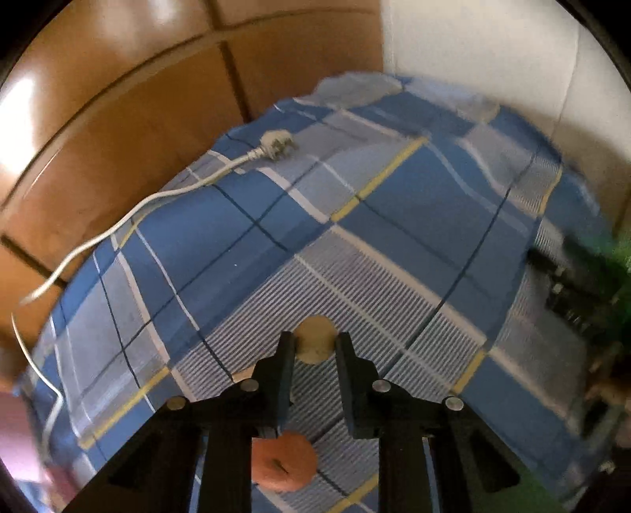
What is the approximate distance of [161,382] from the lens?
14.9 cm

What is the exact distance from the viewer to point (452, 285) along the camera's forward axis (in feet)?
0.52

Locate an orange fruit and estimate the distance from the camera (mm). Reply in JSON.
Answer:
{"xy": [285, 460], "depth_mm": 95}

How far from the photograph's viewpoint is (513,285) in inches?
5.87

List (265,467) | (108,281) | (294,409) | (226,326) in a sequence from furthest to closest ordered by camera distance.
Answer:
(108,281), (226,326), (294,409), (265,467)

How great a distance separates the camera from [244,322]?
166 mm

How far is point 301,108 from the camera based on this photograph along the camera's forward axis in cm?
30.6

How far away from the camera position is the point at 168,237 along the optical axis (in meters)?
0.20

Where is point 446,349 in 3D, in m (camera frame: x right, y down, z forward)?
(0.088, 0.049, 0.139)

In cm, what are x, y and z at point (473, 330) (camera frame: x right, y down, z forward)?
(11.2, 3.9, 14.0)

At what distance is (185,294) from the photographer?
7.15 inches

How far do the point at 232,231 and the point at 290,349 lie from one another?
13.7 centimetres

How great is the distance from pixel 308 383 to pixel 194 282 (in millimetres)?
123

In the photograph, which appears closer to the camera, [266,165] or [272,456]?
[272,456]

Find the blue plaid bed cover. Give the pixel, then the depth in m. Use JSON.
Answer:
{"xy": [394, 221], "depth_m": 0.191}

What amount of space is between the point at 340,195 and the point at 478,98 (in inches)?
16.61

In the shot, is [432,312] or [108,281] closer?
[432,312]

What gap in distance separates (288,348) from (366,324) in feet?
0.24

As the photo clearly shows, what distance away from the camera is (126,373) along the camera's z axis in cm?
15.2
